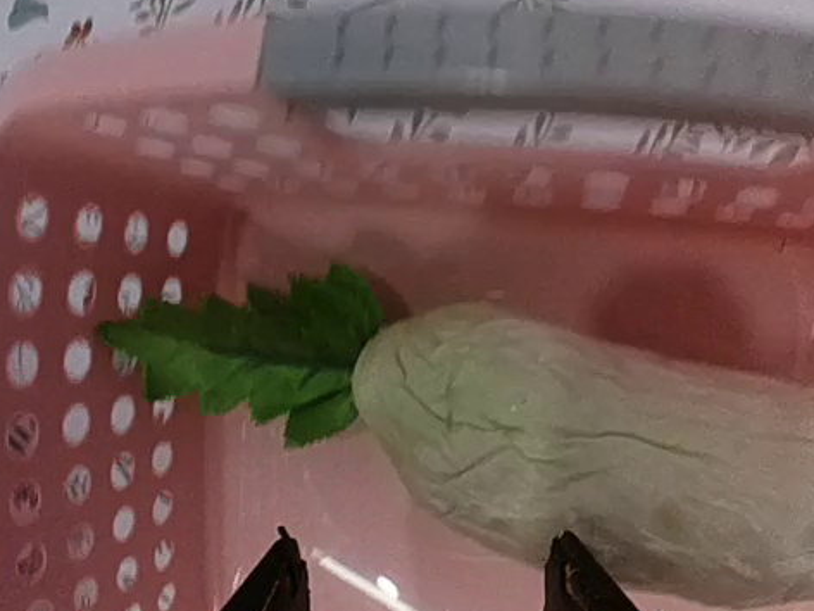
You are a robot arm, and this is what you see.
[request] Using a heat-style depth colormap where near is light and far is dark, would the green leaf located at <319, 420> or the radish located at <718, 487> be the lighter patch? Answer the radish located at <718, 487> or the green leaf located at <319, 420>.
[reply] The radish
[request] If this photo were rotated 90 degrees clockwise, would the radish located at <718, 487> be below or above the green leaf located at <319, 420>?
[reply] Below
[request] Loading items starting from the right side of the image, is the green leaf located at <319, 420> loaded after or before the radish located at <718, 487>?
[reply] After
